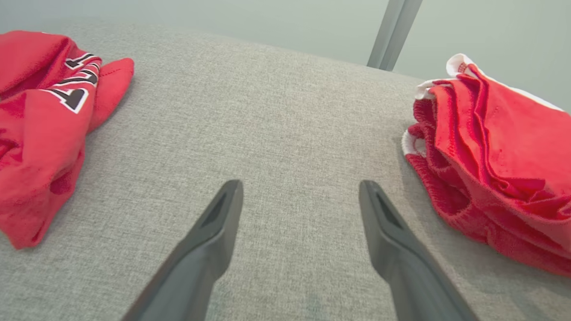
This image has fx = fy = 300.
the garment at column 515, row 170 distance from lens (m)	0.17
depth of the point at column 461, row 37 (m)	0.66
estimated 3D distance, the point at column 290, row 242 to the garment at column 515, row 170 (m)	0.14
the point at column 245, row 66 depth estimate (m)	0.32
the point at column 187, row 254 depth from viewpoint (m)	0.07
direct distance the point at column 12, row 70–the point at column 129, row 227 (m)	0.15
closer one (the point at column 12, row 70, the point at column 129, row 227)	point at column 129, row 227
